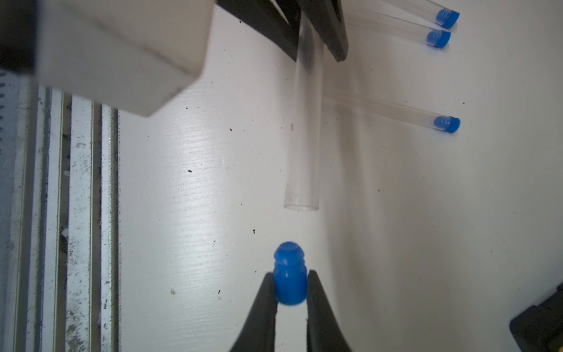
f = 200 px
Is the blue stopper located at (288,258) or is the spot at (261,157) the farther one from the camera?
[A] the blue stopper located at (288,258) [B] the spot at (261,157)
B
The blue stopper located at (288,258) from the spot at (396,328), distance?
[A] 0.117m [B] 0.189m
B
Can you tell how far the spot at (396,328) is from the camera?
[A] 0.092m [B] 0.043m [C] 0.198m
C
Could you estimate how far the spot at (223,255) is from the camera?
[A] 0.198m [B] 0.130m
A
